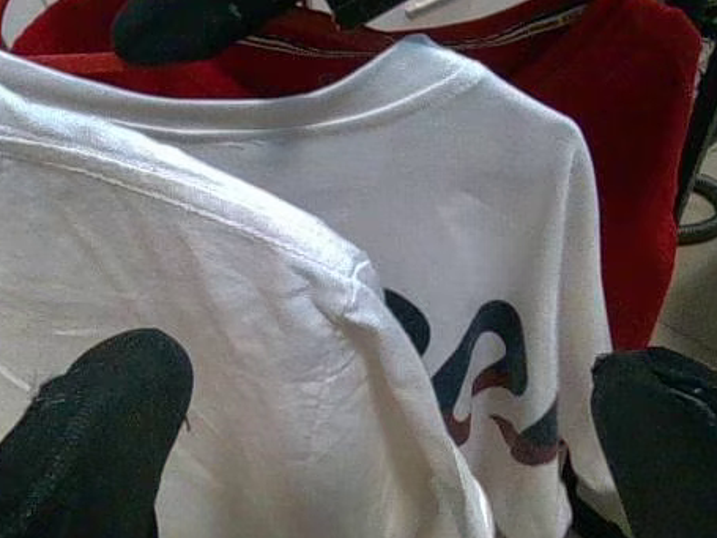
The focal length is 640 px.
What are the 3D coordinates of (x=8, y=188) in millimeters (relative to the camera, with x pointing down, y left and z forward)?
(-21, 93, 169)

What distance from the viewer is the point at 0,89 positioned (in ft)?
0.513

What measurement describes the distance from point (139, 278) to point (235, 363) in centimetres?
4.0

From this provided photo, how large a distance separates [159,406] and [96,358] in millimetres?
11

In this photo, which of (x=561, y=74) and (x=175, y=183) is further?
(x=561, y=74)

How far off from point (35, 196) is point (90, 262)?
0.025 metres

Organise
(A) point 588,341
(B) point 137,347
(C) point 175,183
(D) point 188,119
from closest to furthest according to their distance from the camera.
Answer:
1. (B) point 137,347
2. (C) point 175,183
3. (D) point 188,119
4. (A) point 588,341

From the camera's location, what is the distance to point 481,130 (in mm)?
256

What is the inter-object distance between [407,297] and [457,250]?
0.034 meters

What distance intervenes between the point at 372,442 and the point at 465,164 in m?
0.119

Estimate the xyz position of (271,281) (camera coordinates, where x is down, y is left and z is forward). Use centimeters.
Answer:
(0.4, 2.4, 17.6)

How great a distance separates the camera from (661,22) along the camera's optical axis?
0.283m

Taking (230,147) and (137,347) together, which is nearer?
(137,347)

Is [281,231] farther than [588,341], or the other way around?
[588,341]

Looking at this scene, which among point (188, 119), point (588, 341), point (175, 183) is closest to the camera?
point (175, 183)

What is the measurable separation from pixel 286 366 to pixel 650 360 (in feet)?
0.399

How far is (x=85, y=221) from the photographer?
0.582ft

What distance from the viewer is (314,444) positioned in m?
0.216

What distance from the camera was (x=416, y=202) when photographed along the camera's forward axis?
275 mm

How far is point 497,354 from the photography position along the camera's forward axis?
0.339 metres

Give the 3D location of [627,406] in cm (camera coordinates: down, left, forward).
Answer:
(2.0, -3.9, 9.2)

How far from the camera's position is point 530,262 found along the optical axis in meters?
0.292

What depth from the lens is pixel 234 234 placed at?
0.558 ft
